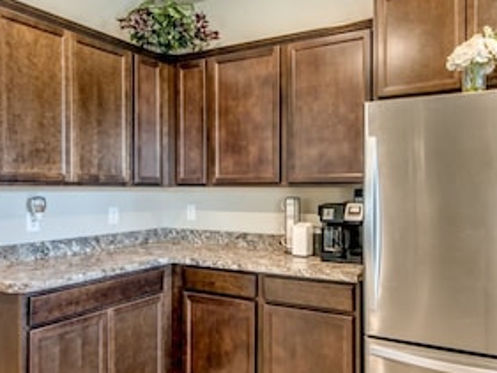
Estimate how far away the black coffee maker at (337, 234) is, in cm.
268.8
